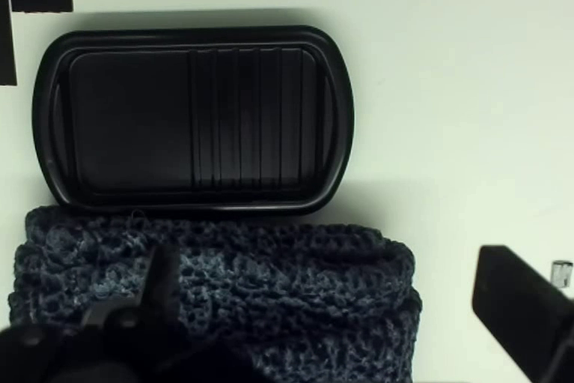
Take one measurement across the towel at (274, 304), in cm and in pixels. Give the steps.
True size ≈ 32.4 cm
Endpoints: (14, 288), (419, 313)
Size in pixels = sqrt((419 - 14)^2 + (313 - 288)^2) = 406 px
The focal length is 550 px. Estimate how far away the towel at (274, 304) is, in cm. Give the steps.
Depth = focal length * true size / size in pixels = 550 * 32.4 / 406 = 43.9 cm
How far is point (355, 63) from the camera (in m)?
0.461
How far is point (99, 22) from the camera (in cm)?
45.7
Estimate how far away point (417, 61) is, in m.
0.459
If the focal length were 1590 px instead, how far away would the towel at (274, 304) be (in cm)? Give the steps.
Depth = focal length * true size / size in pixels = 1590 * 32.4 / 406 = 126.9 cm
